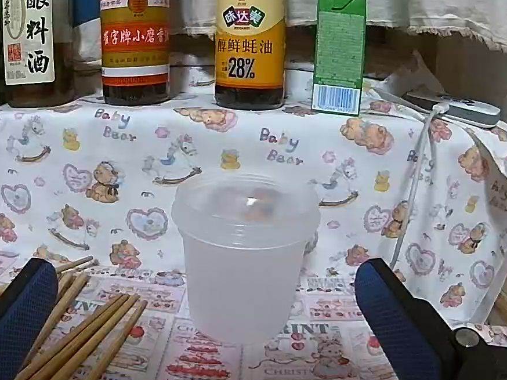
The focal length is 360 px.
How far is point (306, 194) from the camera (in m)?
0.252
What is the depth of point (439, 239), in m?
0.268
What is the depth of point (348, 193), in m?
0.282
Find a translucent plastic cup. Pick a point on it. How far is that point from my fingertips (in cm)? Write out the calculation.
Where the fingertips would meet: pixel (210, 255), depth ≈ 12.9 cm
Translucent plastic cup: pixel (247, 228), depth ≈ 19.4 cm
Forward = object depth - fingertip depth = 19.4 - 12.9 = 6.5 cm
Right of the fingertips ≈ 2.1 cm
Down from the fingertips ≈ 0.3 cm
Total distance = √(forward² + right² + down²) = √(6.5² + 2.1² + 0.3²) = 6.8 cm
